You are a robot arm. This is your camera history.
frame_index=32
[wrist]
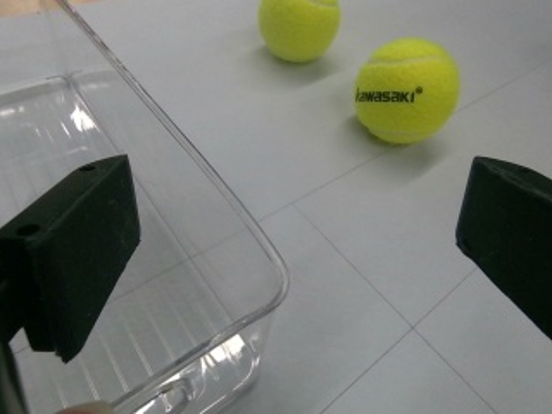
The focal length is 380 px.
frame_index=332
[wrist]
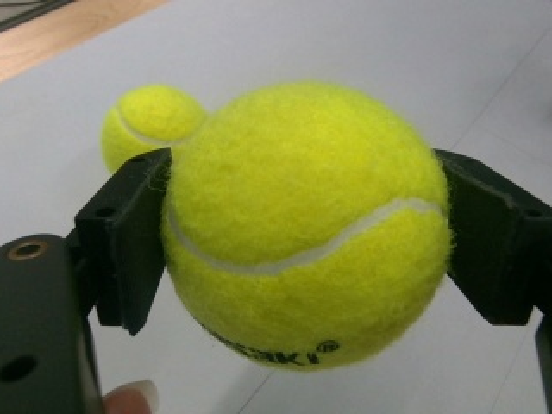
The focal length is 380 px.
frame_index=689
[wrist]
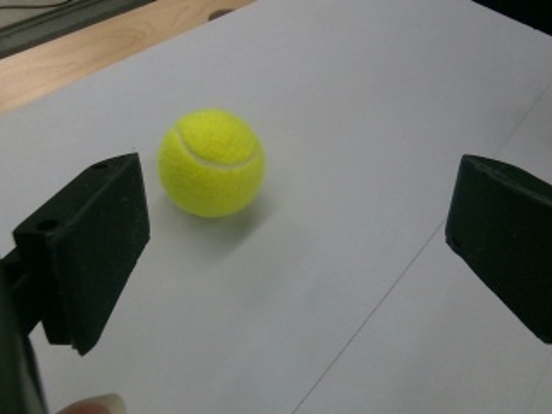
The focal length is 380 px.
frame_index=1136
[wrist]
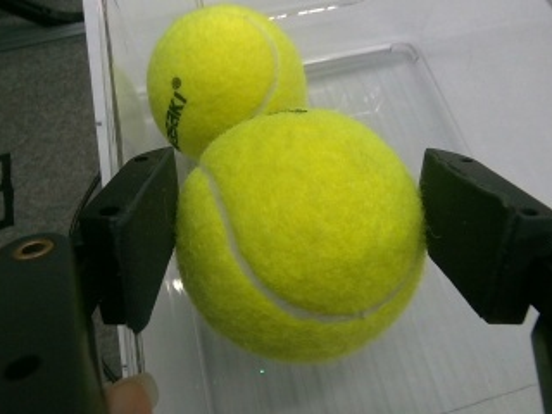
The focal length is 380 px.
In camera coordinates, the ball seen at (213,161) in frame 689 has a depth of 0.205 m.
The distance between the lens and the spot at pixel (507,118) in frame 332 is 0.303 m.
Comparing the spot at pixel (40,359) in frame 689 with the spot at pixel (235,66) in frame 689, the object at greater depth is the spot at pixel (235,66) in frame 689.
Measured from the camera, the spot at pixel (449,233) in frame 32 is 0.217 m away.
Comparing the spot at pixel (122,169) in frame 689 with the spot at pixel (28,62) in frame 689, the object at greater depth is the spot at pixel (28,62) in frame 689.
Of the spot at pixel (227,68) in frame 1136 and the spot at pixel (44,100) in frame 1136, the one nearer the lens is the spot at pixel (227,68) in frame 1136.
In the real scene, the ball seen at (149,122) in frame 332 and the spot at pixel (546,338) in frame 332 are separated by 0.180 m, point to point.
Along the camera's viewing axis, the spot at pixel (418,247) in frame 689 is 0.254 m out.
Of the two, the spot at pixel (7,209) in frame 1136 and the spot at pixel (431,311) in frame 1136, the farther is the spot at pixel (7,209) in frame 1136.
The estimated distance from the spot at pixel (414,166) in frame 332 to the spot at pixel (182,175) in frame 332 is 0.040 m.
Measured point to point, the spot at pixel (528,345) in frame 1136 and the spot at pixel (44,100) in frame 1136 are 1.226 m apart.
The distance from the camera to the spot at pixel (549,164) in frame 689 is 0.317 m.
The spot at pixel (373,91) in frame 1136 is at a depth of 0.202 m.
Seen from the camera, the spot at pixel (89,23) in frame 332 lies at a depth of 0.380 m.
